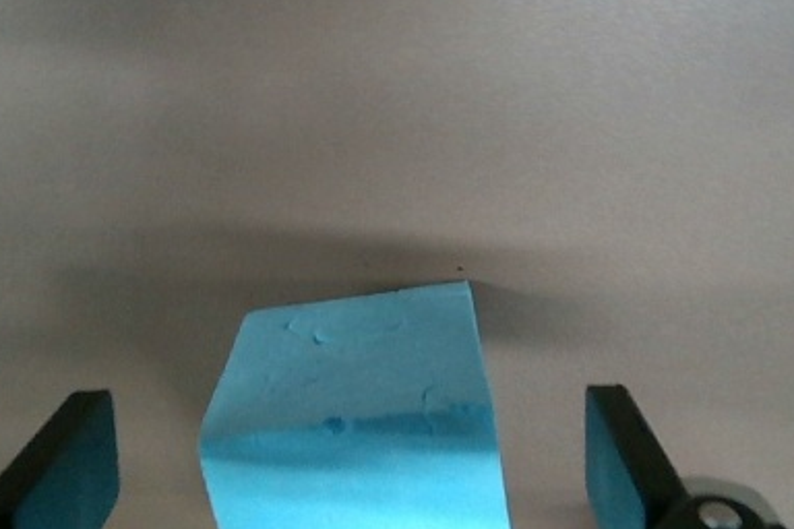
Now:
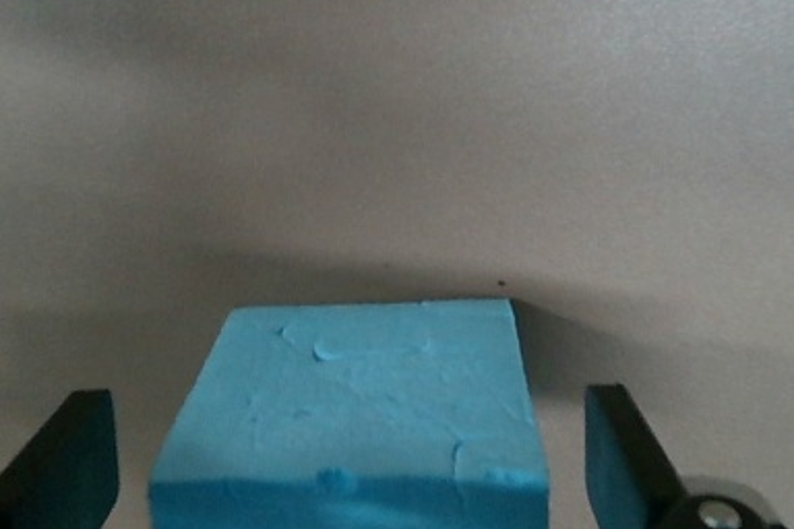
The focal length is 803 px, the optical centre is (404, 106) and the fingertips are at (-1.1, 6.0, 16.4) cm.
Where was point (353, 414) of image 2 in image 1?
[348, 378]
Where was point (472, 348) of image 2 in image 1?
[438, 322]
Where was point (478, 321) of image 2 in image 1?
[443, 301]
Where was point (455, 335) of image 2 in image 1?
[425, 314]
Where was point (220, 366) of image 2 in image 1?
[242, 354]
